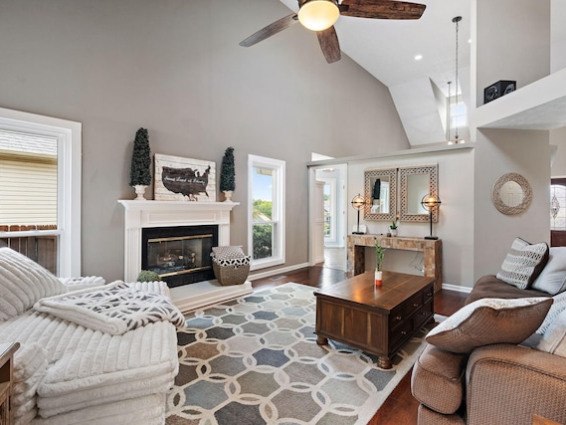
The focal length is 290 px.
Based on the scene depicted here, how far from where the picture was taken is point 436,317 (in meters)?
3.27

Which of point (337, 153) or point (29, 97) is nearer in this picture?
point (29, 97)

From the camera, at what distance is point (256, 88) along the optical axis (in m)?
5.00

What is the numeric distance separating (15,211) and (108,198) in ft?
2.58

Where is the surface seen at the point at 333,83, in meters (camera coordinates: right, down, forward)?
(1.17, -2.96, 6.65)

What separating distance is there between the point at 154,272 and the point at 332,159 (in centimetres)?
371

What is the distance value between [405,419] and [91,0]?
4.74 meters

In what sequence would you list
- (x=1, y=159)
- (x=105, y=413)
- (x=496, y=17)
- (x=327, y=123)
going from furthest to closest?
(x=327, y=123) > (x=496, y=17) > (x=1, y=159) > (x=105, y=413)

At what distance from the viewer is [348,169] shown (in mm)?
5647

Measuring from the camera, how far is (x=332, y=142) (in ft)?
21.9

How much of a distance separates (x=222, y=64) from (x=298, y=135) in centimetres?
196

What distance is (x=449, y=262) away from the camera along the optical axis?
4.50 metres

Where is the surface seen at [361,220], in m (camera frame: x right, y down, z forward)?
(1.50, 0.15, 5.52)

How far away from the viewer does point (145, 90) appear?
12.0 feet

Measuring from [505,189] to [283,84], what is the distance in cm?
407

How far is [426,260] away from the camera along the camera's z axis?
4.43 meters

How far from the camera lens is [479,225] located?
424 centimetres

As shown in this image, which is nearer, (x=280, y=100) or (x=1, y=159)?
(x=1, y=159)

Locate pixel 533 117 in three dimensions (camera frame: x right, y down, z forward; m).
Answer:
(3.27, -1.23, 3.72)

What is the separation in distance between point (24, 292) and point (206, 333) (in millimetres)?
1440

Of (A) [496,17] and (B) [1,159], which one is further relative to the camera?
(A) [496,17]

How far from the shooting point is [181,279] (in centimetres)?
407

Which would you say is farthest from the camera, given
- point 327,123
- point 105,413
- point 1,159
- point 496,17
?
point 327,123
